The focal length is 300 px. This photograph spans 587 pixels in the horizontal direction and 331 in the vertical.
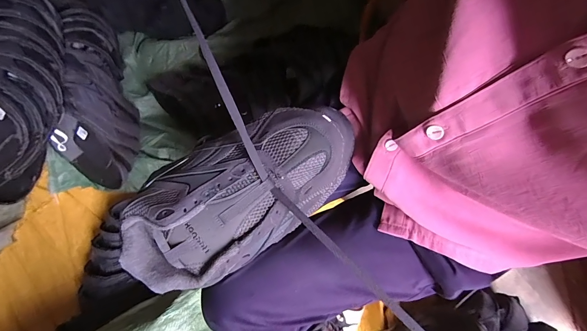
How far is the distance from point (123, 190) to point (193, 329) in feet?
1.490

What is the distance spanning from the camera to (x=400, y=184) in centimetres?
32.3

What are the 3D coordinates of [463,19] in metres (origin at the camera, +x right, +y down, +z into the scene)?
(0.114, -0.097, 0.203)

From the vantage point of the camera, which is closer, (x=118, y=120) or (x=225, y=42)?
(x=118, y=120)

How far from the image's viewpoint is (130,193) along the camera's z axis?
0.807m

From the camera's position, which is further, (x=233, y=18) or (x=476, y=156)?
(x=233, y=18)

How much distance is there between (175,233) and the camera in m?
0.285

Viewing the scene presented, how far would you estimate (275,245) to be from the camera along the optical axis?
35.4cm

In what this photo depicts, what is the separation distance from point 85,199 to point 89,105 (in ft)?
0.871

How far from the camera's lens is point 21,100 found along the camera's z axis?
0.544 meters

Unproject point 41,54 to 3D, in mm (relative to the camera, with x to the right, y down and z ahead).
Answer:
(-511, -225, 614)

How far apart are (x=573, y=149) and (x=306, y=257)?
0.824ft

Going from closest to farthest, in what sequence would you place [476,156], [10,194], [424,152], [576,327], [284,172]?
1. [476,156]
2. [424,152]
3. [284,172]
4. [10,194]
5. [576,327]

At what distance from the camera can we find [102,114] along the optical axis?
28.26 inches

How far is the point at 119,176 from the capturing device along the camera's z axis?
31.10 inches

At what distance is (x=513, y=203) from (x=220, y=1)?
37.74 inches

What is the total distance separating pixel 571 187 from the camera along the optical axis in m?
0.200

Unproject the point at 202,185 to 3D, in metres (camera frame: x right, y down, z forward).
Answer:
(-0.087, 0.019, 0.289)

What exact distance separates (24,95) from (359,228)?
2.060ft

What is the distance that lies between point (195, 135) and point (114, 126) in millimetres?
204

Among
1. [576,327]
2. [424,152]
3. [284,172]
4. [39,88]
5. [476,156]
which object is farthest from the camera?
[576,327]

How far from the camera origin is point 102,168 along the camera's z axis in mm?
804
